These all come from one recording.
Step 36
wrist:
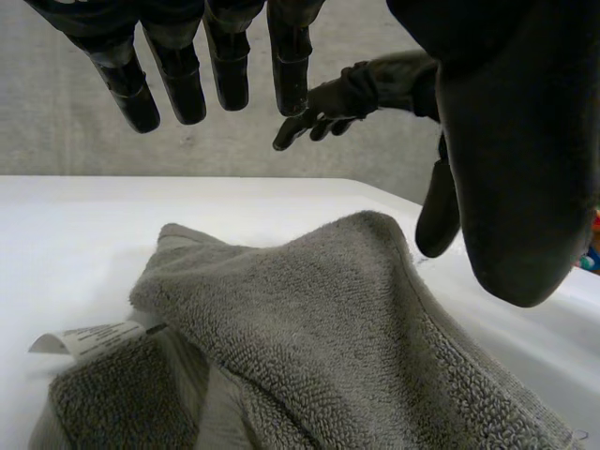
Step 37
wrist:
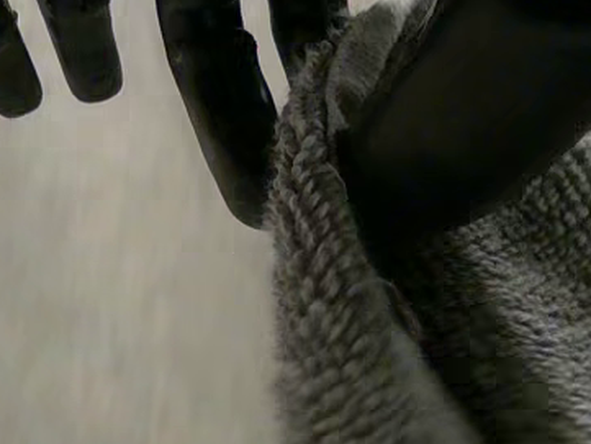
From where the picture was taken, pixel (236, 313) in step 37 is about 0.63 metres away.
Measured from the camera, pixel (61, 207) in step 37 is 0.64 metres away.
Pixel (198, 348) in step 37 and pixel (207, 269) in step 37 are 0.08 metres apart.
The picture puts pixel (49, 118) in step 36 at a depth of 0.60 metres.
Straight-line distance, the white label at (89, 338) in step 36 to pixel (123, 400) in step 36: 0.05 metres.
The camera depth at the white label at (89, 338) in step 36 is 0.21 metres.
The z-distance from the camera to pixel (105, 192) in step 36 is 0.60 metres.
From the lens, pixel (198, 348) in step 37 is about 0.61 metres away.
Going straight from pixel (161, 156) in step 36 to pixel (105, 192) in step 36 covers 0.15 metres.
